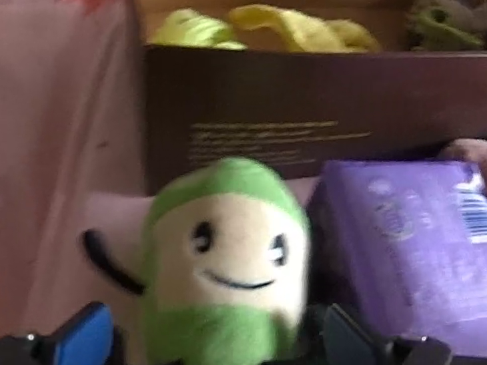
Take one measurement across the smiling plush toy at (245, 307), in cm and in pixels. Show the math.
True size ≈ 6.7 cm
Endpoints: (142, 291), (303, 316)
Apparent size = sqrt((303 - 142)^2 + (316 - 291)^2) = 163 px
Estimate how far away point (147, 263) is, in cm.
21.0
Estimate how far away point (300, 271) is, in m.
0.207
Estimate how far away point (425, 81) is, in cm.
24.4
